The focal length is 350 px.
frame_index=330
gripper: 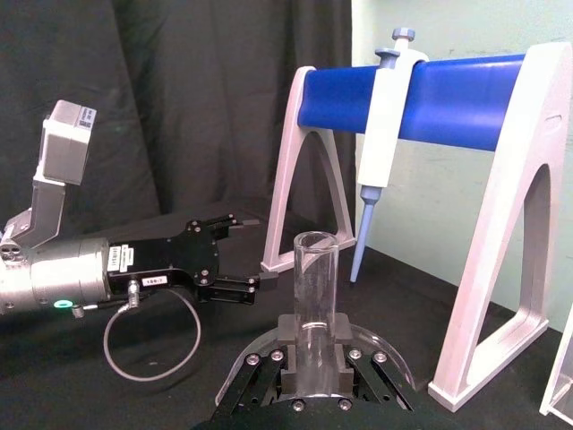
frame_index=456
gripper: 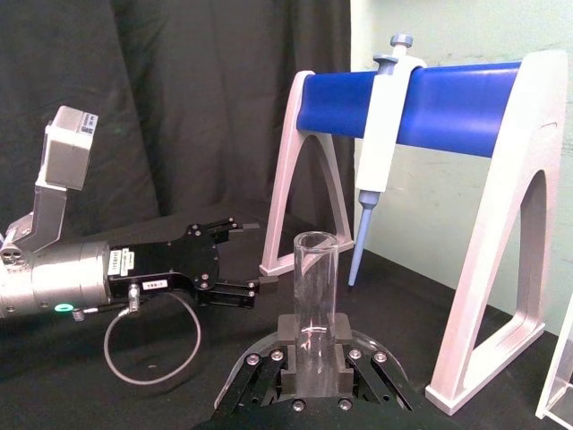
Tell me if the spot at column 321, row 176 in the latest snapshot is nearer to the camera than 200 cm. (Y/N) Y
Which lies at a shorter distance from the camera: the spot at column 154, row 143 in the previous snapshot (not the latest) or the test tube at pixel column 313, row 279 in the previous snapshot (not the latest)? The test tube at pixel column 313, row 279 in the previous snapshot (not the latest).
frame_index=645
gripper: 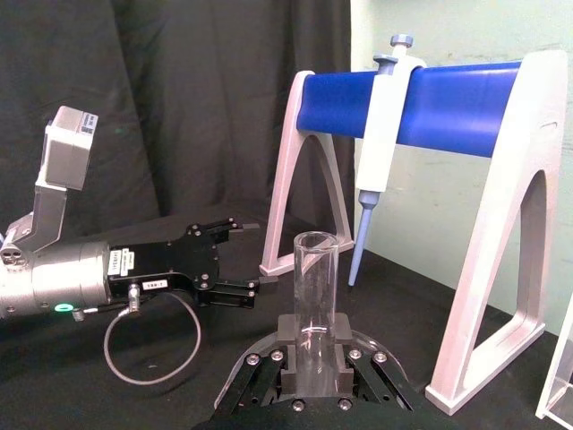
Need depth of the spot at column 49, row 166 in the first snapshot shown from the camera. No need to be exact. Depth: 22 cm.
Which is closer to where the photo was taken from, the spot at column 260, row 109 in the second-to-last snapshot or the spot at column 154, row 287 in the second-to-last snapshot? Looks like the spot at column 154, row 287 in the second-to-last snapshot.
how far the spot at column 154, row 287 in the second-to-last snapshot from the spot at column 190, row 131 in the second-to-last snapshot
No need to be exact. About 49 cm.
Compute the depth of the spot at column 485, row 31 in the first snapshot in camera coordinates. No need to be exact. I'd estimate 61 cm.
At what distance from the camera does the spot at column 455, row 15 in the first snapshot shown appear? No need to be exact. Looks like 64 cm.
